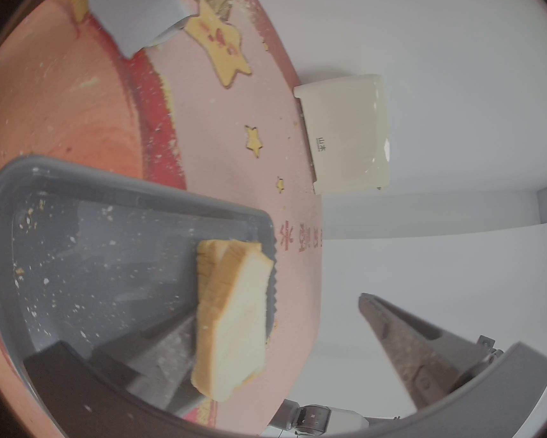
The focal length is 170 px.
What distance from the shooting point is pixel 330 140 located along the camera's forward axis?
0.999 ft

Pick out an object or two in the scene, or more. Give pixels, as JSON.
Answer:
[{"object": "bread", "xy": [231, 315]}]

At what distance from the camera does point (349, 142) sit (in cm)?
29.1

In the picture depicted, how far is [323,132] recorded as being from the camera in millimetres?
302

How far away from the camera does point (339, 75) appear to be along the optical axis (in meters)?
0.248
